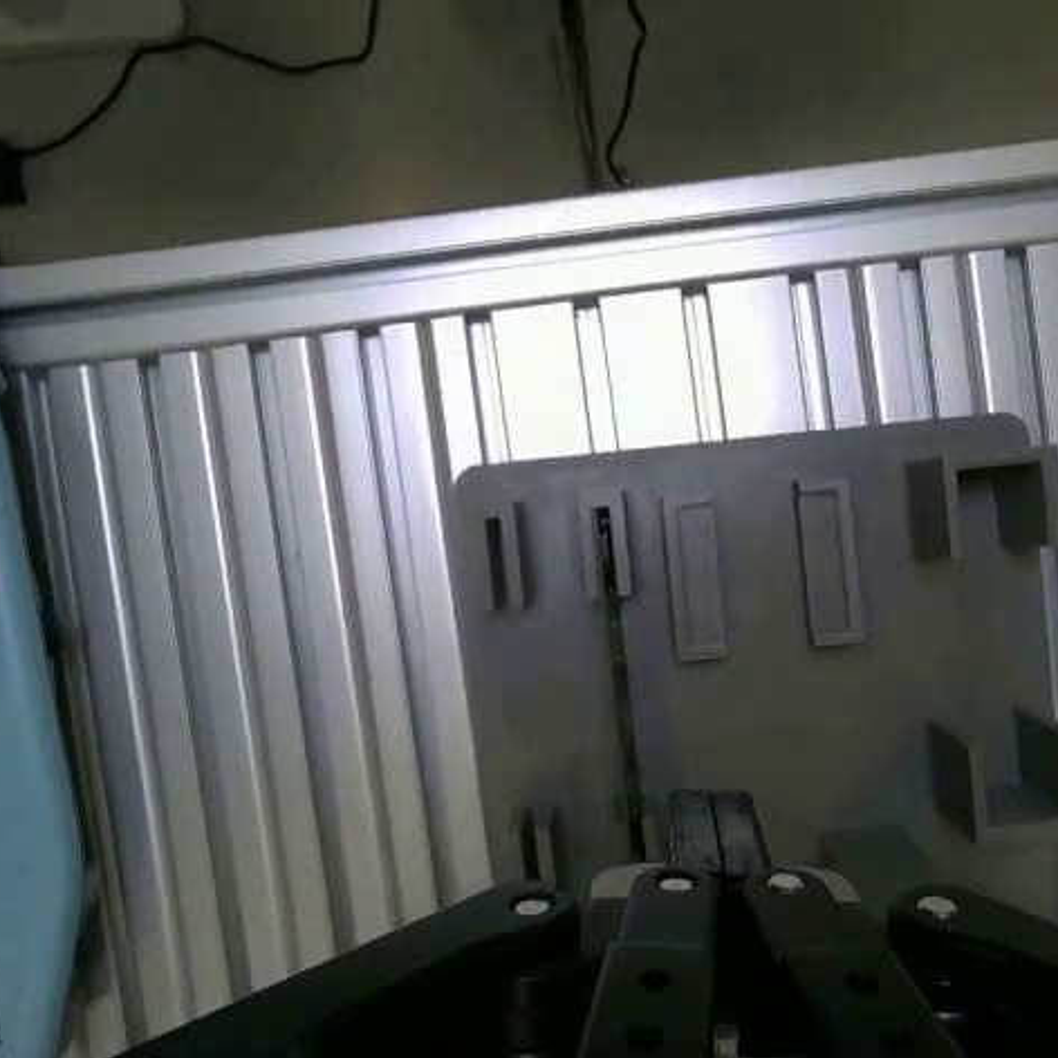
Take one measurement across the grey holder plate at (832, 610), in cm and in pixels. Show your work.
Actual size ≈ 20.9 cm
Edges: (469, 683), (1044, 624)
Apparent size = √((1044 - 469)² + (683 - 624)²) = 578 px
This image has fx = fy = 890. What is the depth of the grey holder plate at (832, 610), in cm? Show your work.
Distance = focal length × actual size / apparent size = 890 × 20.9 / 578 = 32.2 cm
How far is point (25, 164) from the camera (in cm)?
113.9
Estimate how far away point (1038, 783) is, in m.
0.30
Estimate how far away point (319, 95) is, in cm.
114.6
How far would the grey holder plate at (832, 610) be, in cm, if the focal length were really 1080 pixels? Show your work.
Distance = focal length × actual size / apparent size = 1080 × 20.9 / 578 = 39.1 cm
